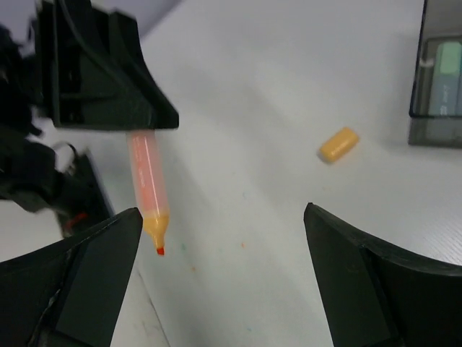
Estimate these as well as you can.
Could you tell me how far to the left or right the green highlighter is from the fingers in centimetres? right: 23.3 cm
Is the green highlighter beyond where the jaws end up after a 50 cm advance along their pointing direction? no
